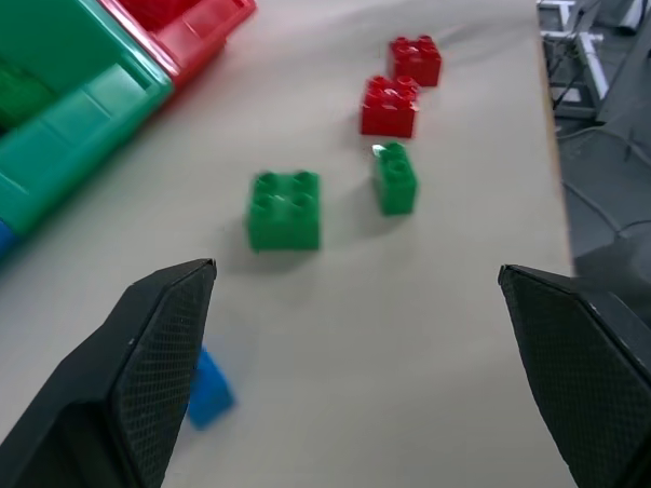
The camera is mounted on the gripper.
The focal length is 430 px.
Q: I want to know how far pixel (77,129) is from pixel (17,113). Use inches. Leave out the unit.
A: 2.8
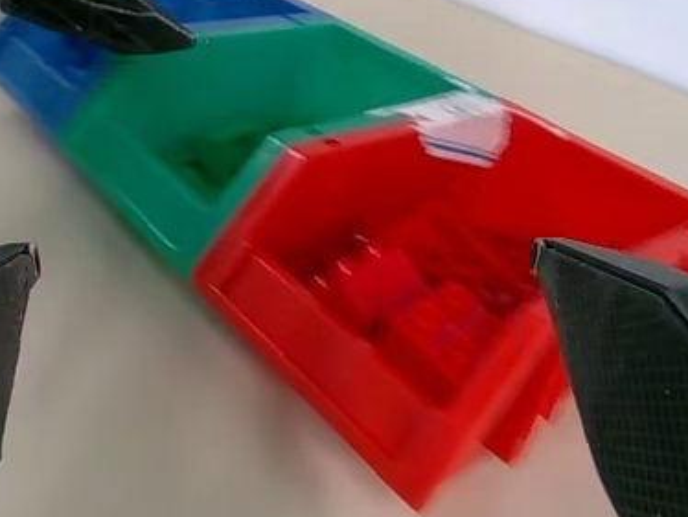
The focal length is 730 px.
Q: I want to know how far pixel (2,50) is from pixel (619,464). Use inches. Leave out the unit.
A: 15.6
